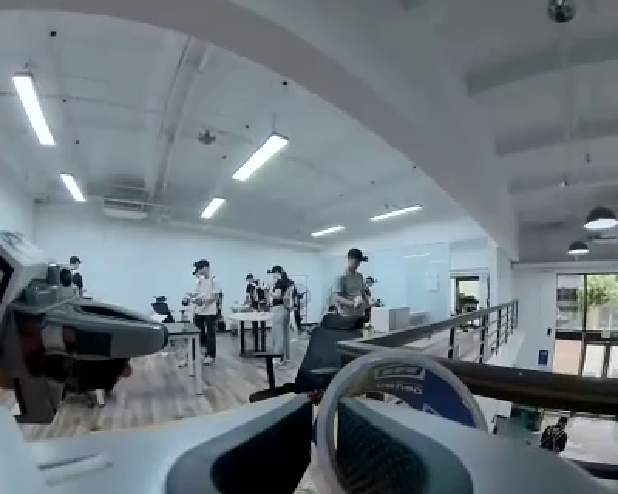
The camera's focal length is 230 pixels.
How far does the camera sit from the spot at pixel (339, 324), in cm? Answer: 193.6 centimeters from the camera.
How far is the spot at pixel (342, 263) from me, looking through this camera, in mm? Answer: Around 5642 millimeters.
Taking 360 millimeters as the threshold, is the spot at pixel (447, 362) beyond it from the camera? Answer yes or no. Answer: Yes.
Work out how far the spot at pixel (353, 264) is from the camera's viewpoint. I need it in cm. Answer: Its depth is about 270.8 centimeters.
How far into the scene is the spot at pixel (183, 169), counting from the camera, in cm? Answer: Roughly 447.4 centimeters from the viewpoint.
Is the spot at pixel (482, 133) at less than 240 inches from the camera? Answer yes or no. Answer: Yes.
